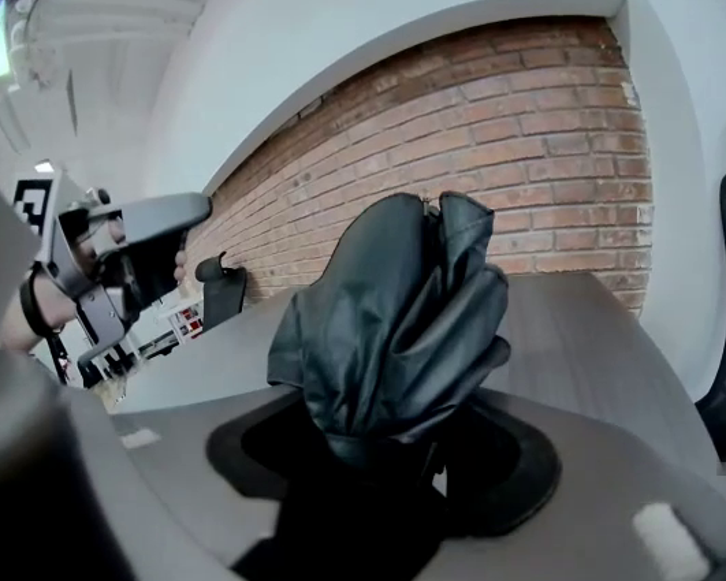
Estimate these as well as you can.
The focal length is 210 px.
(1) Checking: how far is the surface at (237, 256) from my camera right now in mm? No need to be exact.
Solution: 1232 mm
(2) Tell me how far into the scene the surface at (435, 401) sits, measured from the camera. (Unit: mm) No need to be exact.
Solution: 69 mm
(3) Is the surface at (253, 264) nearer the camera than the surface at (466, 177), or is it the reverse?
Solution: The surface at (466, 177)
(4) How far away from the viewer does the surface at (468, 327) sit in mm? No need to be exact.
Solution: 70 mm
